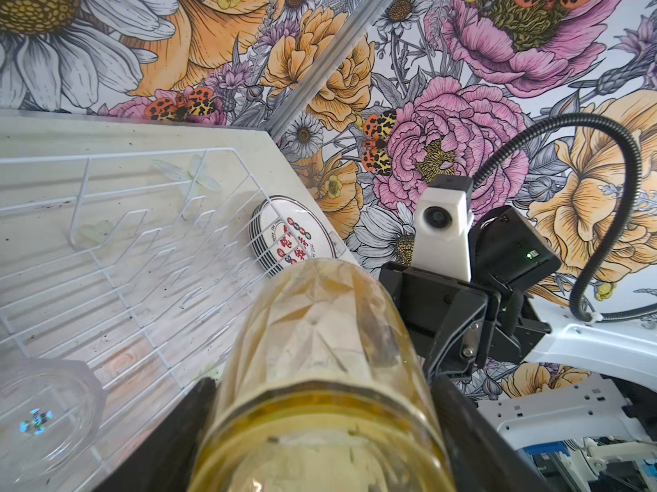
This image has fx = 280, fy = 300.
### Depth to the spot at pixel (120, 208), please. Use centimetres. Reply in plain English.
It's 37.2 centimeters away.

### Determine whether the spot at pixel (149, 324) is located at a distance greater than 73 centimeters from the camera. (yes/no)
no

### distance from camera to the spot at pixel (554, 80), in centimetres? Reply in plain English.
Close to 56.0 centimeters.

### what is distance between the spot at pixel (188, 462) and the spot at pixel (554, 80)
Use centimetres. Reply in plain English.
They're about 78.5 centimeters apart.

### I want to know how far the spot at pixel (188, 462) is from the camera. Use centimetres. Reply in plain English.
Approximately 7.5 centimeters.

### What's the additional depth of the spot at pixel (600, 182) compared with the spot at pixel (113, 286), in centimetres? Reply in plain English.
It's 25.6 centimeters deeper.

